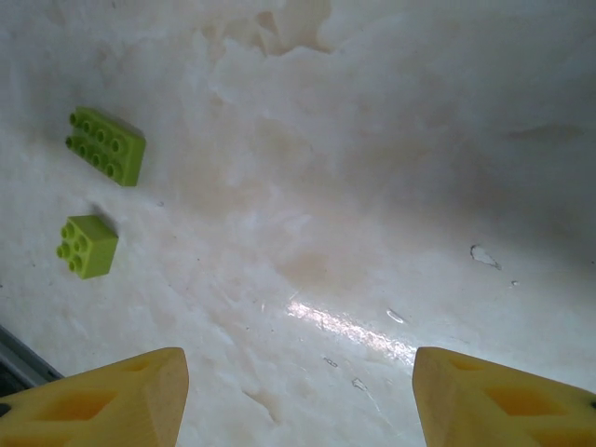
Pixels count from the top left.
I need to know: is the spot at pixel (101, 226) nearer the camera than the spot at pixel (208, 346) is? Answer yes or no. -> no
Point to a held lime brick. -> not found
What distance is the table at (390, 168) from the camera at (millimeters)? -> about 151 mm
